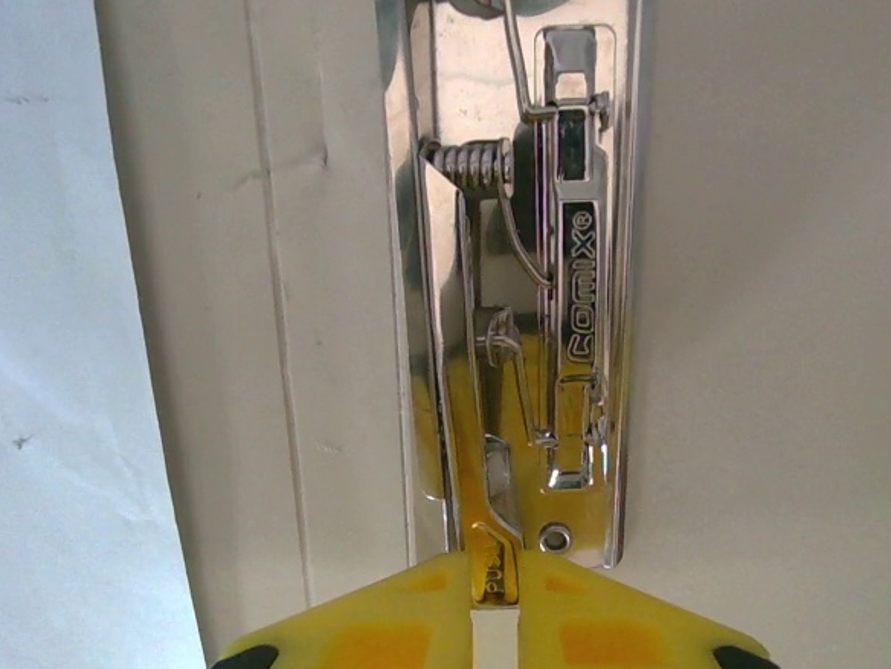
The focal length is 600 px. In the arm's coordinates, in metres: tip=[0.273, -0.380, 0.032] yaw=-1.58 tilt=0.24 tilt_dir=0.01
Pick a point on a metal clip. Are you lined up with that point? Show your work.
Metal clip: at (514, 177)
Where the gripper would land: (495, 549)
Error right in the picture ≈ 0.003 m
Error up in the picture ≈ 0.061 m
Picture right, in the arm's axes = (cos(yaw), sin(yaw)) = (cos(-1.58), sin(-1.58)) = (-0.009, -1.000)
Picture up, in the arm's axes = (-sin(yaw), cos(yaw)) = (1.000, -0.009)
Move = error right · picture right + error up · picture up = 0.003 · (-0.009, -1.000) + 0.061 · (1.000, -0.009) = (0.061, -0.004) m
Goal = tip + move = (0.273, -0.380) + (0.061, -0.004) = (0.334, -0.384) m
Length of the move = √(0.061² + (-0.004)²) = 0.061 m
Lined up (within 0.02 m)? 0.061 ≥ 0.02, so no
